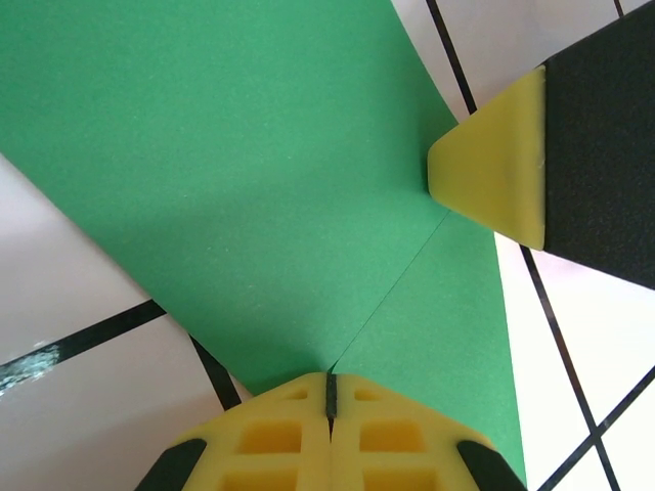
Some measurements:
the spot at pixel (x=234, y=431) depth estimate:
6.7 centimetres.
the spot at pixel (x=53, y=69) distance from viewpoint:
7.8 centimetres.
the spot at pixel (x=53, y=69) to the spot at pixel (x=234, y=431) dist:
7.7 centimetres.
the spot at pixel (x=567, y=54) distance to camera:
7.2 centimetres.
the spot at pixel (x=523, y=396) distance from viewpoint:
12.3 centimetres.
